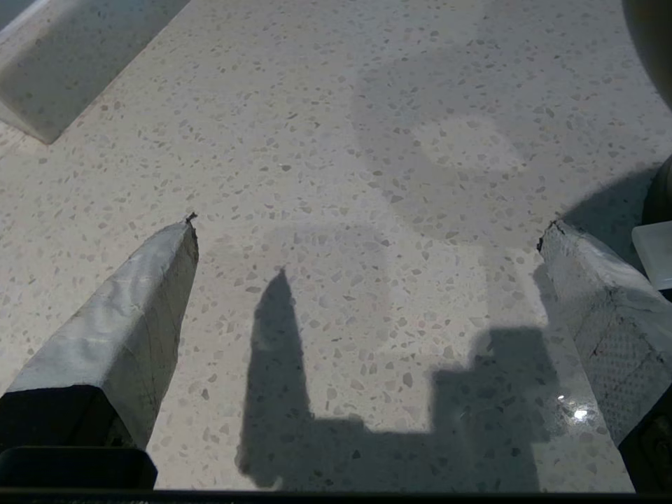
Camera distance of the surface at column 248, row 483 (mm)?

145 mm

Estimate the camera's range to the surface at column 126, row 396. (in mm)

82 mm

From the camera's point of view, how much farther is the surface at column 241, row 227 than the surface at column 123, row 293 (mm)?

97 mm

Which is farther away in this picture, the surface at column 644, row 447 or the surface at column 257, row 164?

the surface at column 257, row 164

